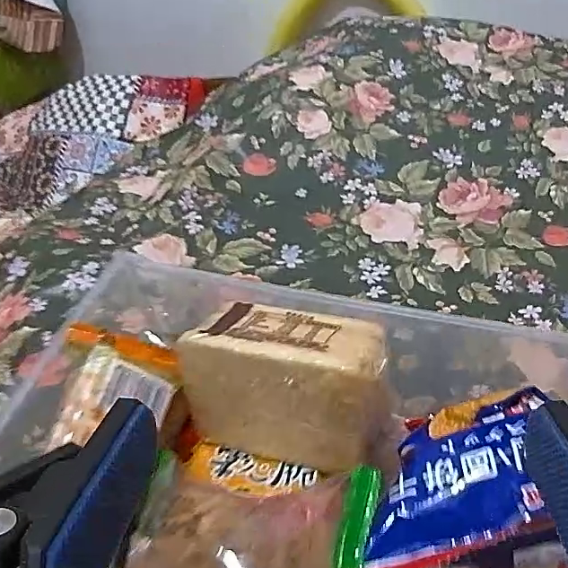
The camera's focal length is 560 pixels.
**Do you know how wide the tan wrapped bread block located at 288,392 is?**
I'd say 3.2 inches.

**Find which of the tan wrapped bread block located at 288,392 and the blue snack bag located at 467,491 lies farther from the camera.**
The tan wrapped bread block, it's more distant.

